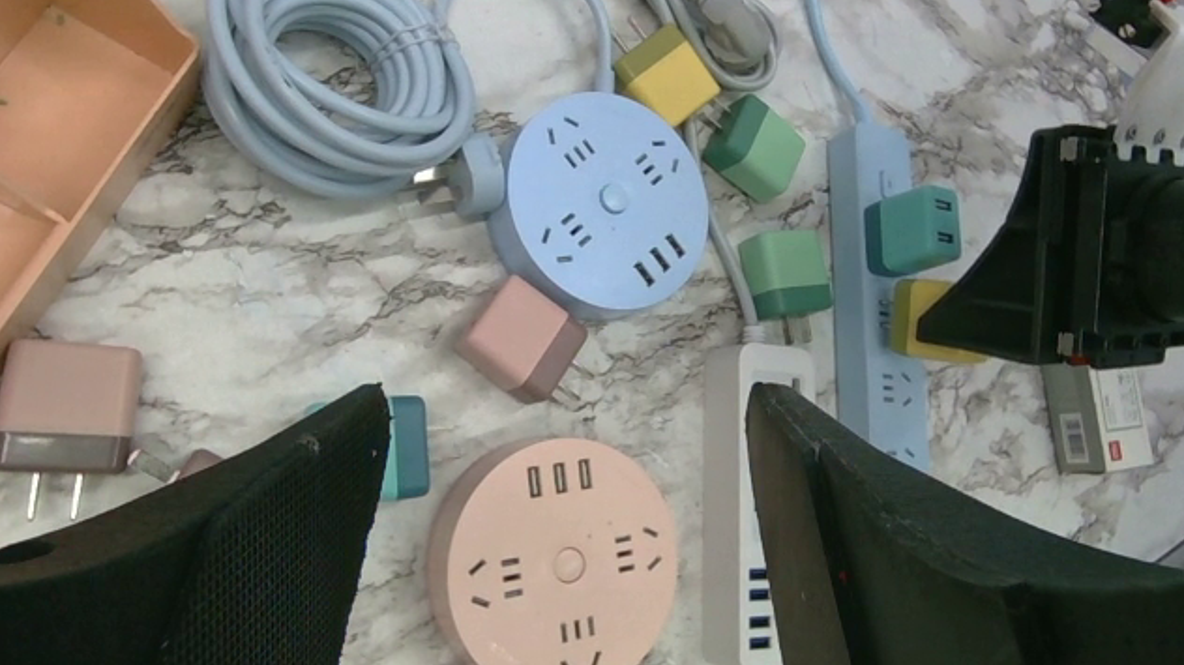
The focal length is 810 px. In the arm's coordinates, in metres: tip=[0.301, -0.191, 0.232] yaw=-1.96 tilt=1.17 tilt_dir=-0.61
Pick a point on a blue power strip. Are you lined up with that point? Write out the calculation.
Blue power strip: pixel (883, 388)
Going straight down, the gripper lands at: (346, 455)
Gap right in the picture ≈ 0.279 m
Gap up in the picture ≈ 0.040 m
Picture right, in the arm's axes = (cos(yaw), sin(yaw)) = (cos(-1.96), sin(-1.96)) = (-0.379, -0.925)
Picture up, in the arm's axes = (-sin(yaw), cos(yaw)) = (0.925, -0.379)
Move = gap right × picture right + gap up × picture up = 0.279 × (-0.379, -0.925) + 0.040 × (0.925, -0.379) = (-0.069, -0.273) m
Target = tip + move = (0.301, -0.191) + (-0.069, -0.273) = (0.232, -0.464) m
Distance to move = √((-0.069)² + (-0.273)²) = 0.282 m
Lined up (within 0.02 m)? 0.282 ≥ 0.02, so no
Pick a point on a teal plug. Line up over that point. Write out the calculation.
Teal plug: pixel (911, 223)
Going straight down, the gripper lands at: (346, 455)
Gap right in the picture ≈ 0.272 m
Gap up in the picture ≈ 0.123 m
Picture right, in the arm's axes = (cos(yaw), sin(yaw)) = (cos(-1.96), sin(-1.96)) = (-0.379, -0.925)
Picture up, in the arm's axes = (-sin(yaw), cos(yaw)) = (0.925, -0.379)
Move = gap right × picture right + gap up × picture up = 0.272 × (-0.379, -0.925) + 0.123 × (0.925, -0.379) = (0.011, -0.298) m
Target = tip + move = (0.301, -0.191) + (0.011, -0.298) = (0.312, -0.489) m
Distance to move = √(0.011² + (-0.298)²) = 0.298 m
Already lined up (within 0.02 m)? 0.298 ≥ 0.02, so no
